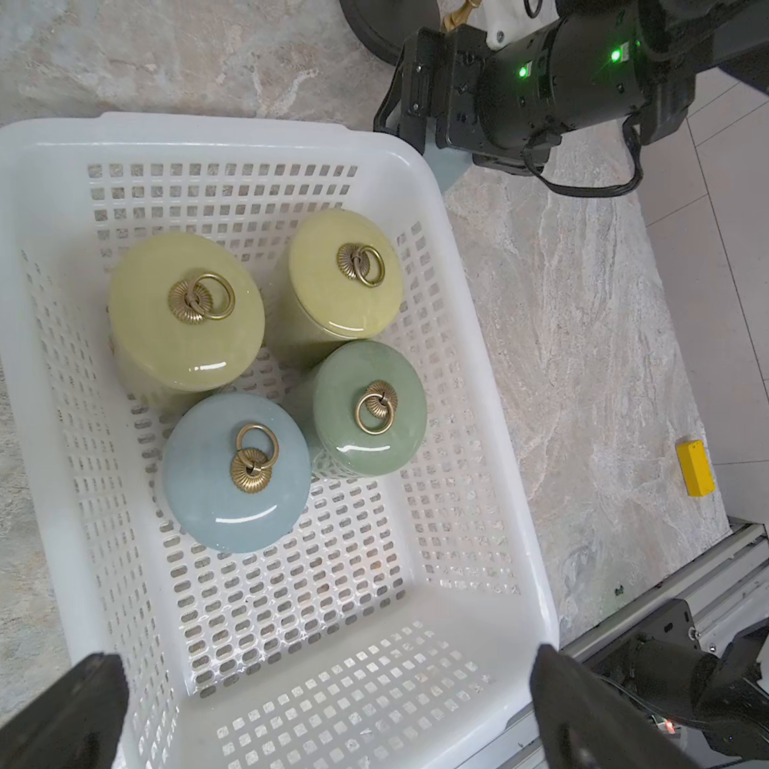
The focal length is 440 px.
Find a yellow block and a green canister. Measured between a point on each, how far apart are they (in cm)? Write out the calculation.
Yellow block: pixel (700, 484), depth ≈ 53.6 cm
Green canister: pixel (359, 404), depth ≈ 26.1 cm
Gap across the image ≈ 43.6 cm
Depth gap = 53.6 - 26.1 = 27.5 cm
Straight-line distance = √(gap across the image² + depth gap²) = √(43.6² + 27.5²) = 51.5 cm
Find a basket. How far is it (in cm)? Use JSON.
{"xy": [329, 664], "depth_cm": 30.4}
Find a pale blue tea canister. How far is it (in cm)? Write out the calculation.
Position in the image: (236, 454)
Opposite edges: (162, 472), (310, 472)
Size in pixels = 310 - 162 = 148 px
True size ≈ 7.6 cm
Distance = focal length · true size / size in pixels = 440 · 7.6 / 148 = 22.6 cm
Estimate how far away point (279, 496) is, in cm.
23.4
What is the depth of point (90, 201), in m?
0.239
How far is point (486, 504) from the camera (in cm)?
31.0
